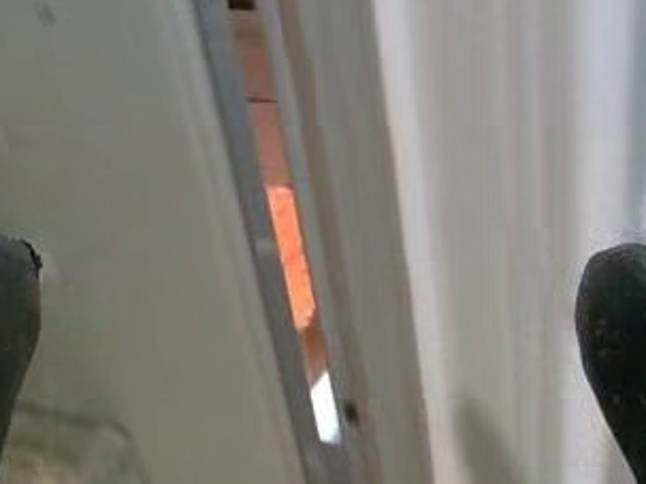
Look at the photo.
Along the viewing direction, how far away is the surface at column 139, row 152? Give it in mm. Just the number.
308

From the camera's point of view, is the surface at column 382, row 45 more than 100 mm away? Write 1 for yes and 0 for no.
1

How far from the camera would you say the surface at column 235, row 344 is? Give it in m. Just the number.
0.350

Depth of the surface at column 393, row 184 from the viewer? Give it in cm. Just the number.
27.6

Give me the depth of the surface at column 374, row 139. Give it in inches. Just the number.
10.6

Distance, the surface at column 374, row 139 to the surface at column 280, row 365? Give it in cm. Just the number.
12.0

